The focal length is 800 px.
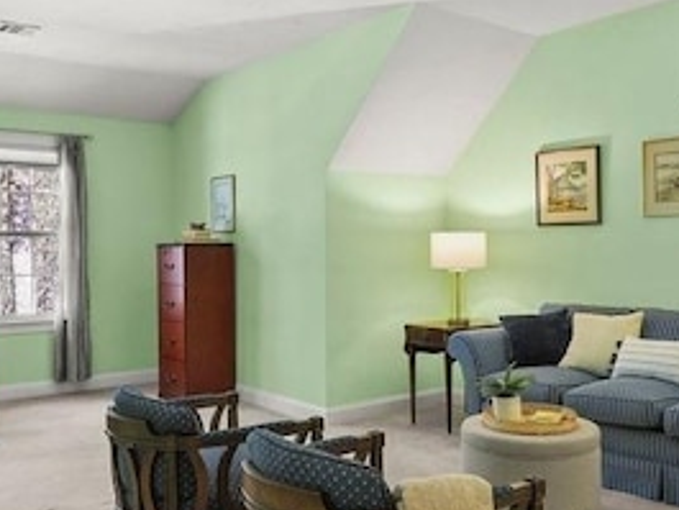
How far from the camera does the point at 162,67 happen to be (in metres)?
6.71

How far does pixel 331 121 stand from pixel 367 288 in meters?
1.28

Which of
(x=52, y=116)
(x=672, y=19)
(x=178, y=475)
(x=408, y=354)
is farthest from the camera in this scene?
(x=52, y=116)

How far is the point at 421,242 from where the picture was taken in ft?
21.1

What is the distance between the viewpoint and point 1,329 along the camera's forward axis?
6898mm

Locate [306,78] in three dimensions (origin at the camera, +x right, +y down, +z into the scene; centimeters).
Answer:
(-25, -134, 600)

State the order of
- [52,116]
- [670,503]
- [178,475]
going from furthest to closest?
[52,116] > [670,503] > [178,475]

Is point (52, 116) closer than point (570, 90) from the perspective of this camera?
No

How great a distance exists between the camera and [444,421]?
5.94 meters

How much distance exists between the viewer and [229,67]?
6748 millimetres

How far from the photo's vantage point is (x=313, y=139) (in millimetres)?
5928

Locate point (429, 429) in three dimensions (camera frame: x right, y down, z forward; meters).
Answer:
(0.64, 1.23, 5.71)

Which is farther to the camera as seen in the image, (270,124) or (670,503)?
(270,124)

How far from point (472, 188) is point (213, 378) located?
2.61m

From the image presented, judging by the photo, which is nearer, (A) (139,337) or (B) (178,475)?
(B) (178,475)

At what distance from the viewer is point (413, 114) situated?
587cm

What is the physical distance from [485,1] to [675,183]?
5.43ft

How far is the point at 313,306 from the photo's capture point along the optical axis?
5945mm

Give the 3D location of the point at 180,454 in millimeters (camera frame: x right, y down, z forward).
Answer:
(-598, 750, 3041)

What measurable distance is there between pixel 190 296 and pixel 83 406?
1288 millimetres

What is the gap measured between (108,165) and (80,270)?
103cm

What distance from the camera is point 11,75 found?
6458 millimetres

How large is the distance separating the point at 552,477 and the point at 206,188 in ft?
15.2
